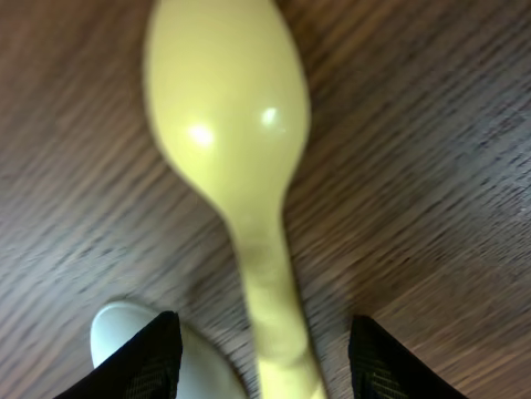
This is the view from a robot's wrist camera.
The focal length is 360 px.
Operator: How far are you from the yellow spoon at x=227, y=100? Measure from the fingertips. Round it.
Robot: The yellow spoon at x=227, y=100 is 0.06 metres away.
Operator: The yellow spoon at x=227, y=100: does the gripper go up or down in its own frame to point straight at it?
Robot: The gripper should go up.
